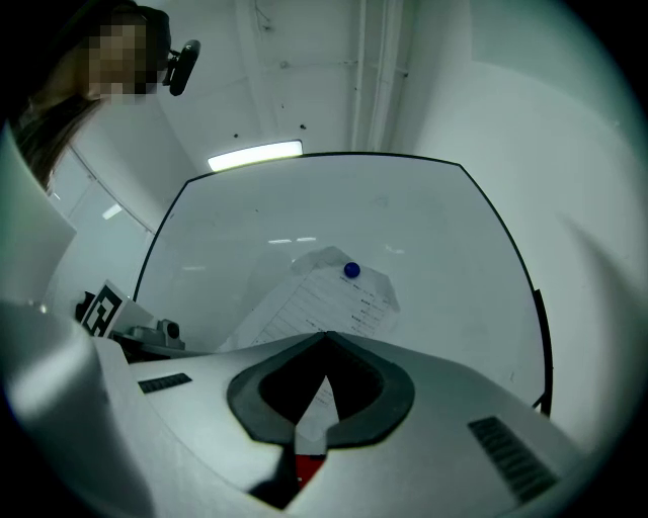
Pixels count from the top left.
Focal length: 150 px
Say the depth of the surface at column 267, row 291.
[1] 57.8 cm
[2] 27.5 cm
2

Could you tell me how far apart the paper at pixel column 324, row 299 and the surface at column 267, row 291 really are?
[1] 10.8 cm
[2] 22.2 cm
1

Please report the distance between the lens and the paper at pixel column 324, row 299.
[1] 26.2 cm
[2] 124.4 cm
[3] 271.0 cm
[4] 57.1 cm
1

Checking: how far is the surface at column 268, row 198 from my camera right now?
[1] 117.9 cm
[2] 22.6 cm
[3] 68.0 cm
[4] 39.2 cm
4

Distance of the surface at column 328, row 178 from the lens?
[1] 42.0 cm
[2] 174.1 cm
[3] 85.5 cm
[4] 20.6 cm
1

